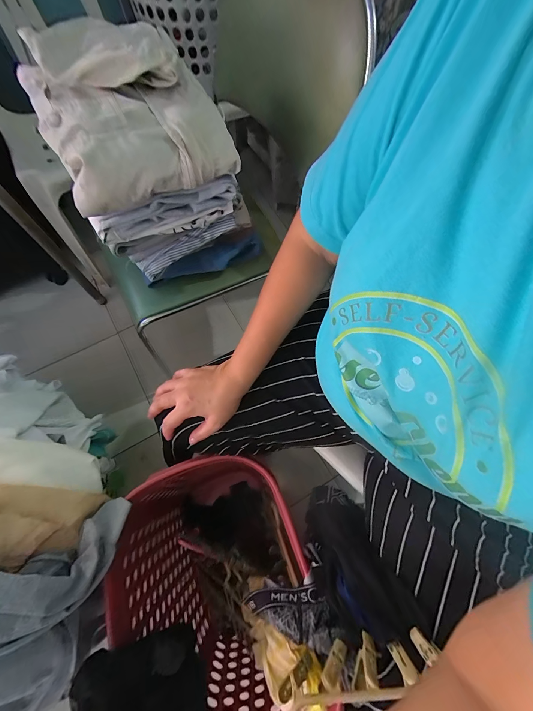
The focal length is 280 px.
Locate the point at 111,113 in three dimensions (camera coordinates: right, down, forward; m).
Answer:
(-0.186, -0.289, 0.337)

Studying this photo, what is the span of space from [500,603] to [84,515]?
52.3 centimetres

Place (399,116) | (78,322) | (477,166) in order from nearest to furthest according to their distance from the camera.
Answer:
(477,166) < (399,116) < (78,322)

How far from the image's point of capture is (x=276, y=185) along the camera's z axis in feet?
4.091

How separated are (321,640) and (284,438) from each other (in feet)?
0.796

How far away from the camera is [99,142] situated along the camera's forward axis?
33.3cm

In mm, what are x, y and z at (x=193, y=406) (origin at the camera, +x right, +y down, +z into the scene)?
(-101, 70, 391)

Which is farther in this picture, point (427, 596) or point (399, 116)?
point (427, 596)

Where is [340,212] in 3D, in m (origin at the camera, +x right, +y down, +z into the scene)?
(0.077, -0.148, 0.292)

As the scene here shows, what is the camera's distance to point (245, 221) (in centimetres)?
55.2

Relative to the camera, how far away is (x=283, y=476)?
93.2 centimetres

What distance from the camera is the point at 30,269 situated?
920 mm

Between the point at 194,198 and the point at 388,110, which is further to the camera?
the point at 194,198

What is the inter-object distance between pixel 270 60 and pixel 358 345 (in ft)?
3.016

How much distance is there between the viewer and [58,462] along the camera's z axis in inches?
17.55

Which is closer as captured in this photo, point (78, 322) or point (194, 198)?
point (194, 198)

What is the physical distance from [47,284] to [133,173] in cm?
91.5

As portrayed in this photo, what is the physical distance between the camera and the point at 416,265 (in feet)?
0.664

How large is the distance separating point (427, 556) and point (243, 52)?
105.4 centimetres

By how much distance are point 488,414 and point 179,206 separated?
0.446 m

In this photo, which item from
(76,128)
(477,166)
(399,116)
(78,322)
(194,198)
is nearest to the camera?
(477,166)

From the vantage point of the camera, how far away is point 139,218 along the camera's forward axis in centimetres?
41.5

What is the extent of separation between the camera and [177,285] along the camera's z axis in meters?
0.595
